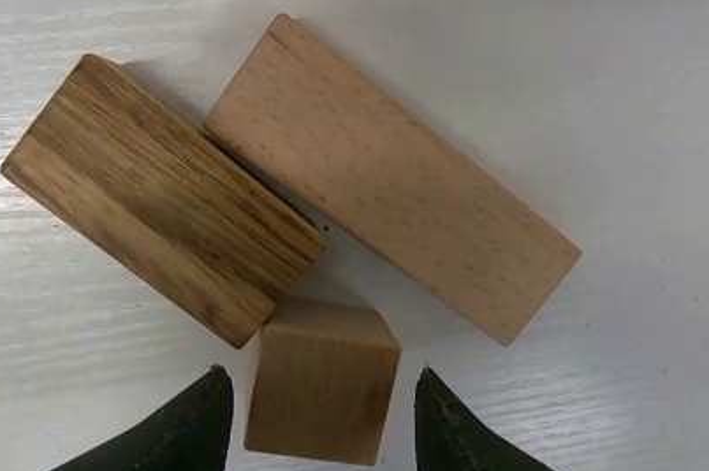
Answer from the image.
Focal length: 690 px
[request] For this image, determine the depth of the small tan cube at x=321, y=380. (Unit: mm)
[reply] ~146 mm
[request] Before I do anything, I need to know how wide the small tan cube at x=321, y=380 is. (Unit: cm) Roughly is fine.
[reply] ~3 cm
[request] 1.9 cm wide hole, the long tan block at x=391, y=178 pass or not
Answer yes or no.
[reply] no
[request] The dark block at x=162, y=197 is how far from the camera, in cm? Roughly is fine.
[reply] ~14 cm
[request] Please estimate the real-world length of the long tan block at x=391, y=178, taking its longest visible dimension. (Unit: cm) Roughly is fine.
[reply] ~9 cm
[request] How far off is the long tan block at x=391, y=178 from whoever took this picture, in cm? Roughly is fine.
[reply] ~16 cm
